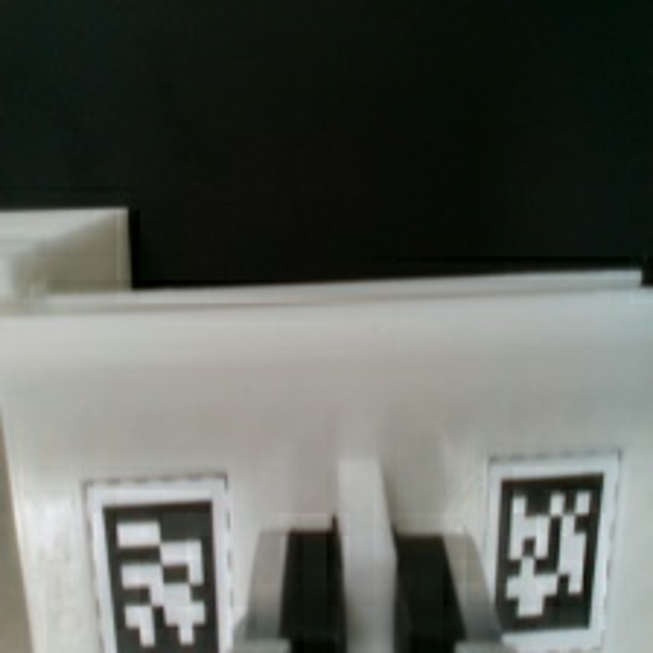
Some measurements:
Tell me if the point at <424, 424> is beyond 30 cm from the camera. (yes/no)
No.
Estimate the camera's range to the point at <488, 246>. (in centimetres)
The point at <488, 246> sits 14.4 cm from the camera.
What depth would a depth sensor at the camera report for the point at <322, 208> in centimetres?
From the look of it, the point at <322, 208> is 13.9 cm from the camera.
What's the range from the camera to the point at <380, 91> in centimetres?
In camera coordinates, the point at <380, 91> has a depth of 13.6 cm.
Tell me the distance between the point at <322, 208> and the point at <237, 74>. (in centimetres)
distance from the point at <322, 208> to the point at <237, 74> is roughly 3.3 cm
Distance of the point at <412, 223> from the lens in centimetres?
Along the camera's viewing axis, the point at <412, 223> is 14.2 cm out.
